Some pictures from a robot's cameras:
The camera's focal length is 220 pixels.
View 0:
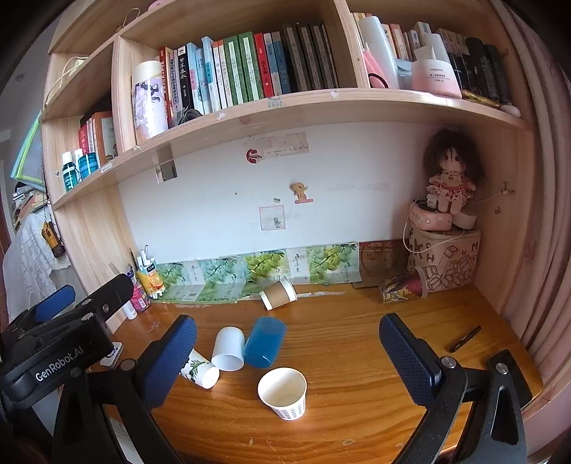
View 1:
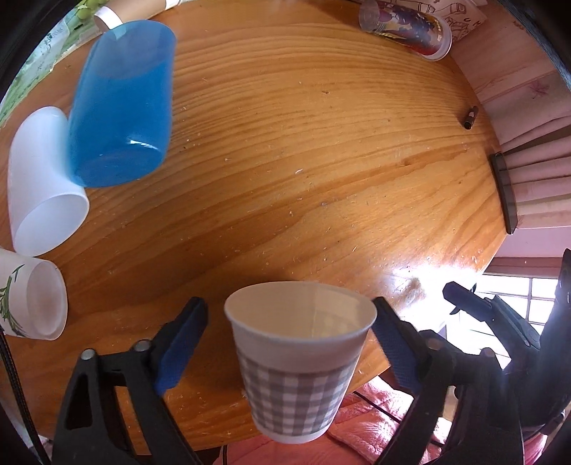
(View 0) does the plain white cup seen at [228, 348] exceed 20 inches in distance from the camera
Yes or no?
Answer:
No.
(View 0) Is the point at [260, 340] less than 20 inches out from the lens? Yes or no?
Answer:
Yes.
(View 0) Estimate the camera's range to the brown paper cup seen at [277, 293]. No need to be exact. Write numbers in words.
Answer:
Twenty-two inches.
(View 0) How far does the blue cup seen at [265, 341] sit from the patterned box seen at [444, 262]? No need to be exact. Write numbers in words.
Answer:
Nineteen inches.
